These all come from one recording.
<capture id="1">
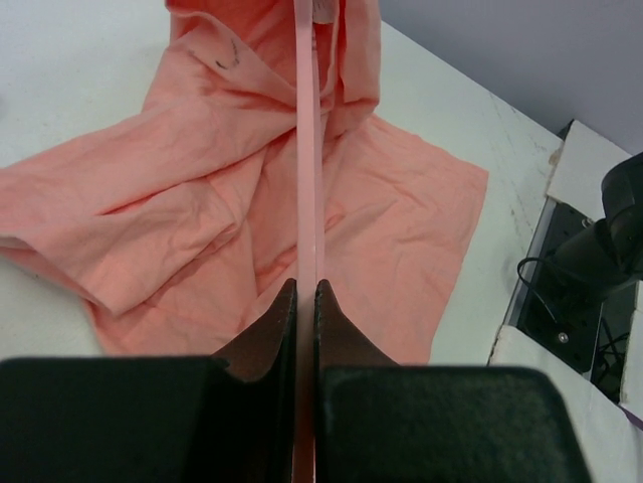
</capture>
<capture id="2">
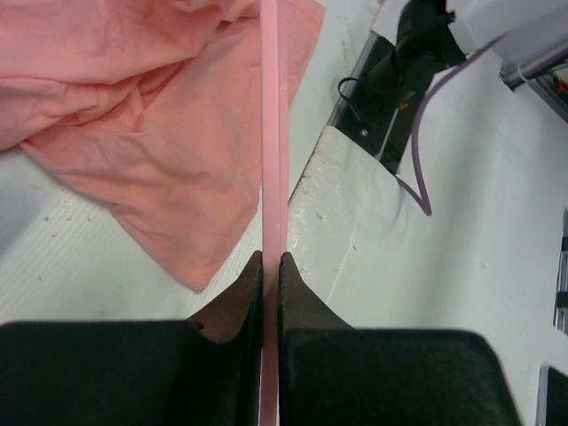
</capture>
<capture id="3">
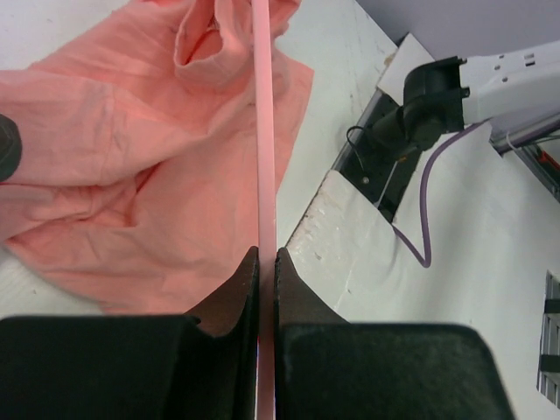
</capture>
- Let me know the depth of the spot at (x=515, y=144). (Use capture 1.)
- 515mm.
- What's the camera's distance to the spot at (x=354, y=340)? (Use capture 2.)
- 34mm.
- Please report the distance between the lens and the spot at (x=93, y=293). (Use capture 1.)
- 236mm.
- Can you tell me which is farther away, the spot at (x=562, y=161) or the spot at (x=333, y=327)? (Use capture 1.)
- The spot at (x=562, y=161).
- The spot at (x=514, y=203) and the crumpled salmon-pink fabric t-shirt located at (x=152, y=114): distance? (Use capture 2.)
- 595mm.
